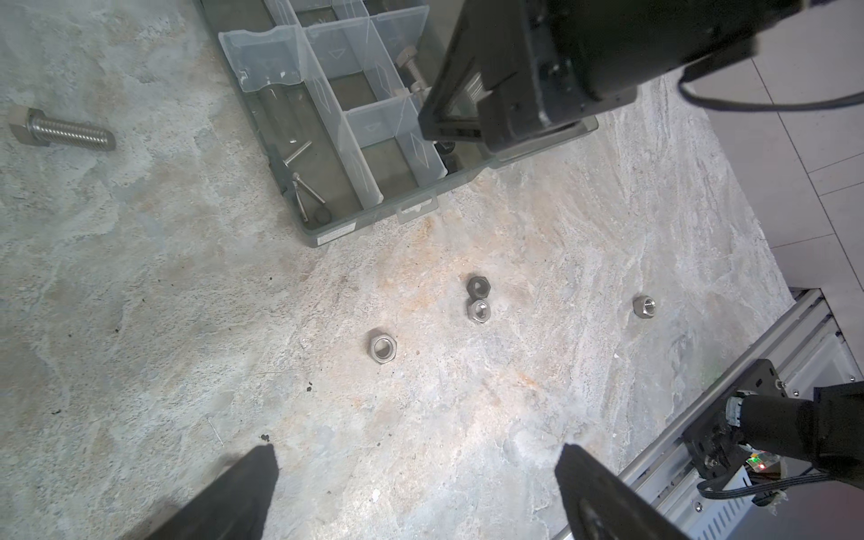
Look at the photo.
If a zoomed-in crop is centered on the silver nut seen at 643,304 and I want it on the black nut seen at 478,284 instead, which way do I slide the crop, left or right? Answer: left
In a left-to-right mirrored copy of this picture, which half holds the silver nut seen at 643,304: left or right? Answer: left
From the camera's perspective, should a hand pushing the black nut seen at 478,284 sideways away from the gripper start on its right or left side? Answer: left
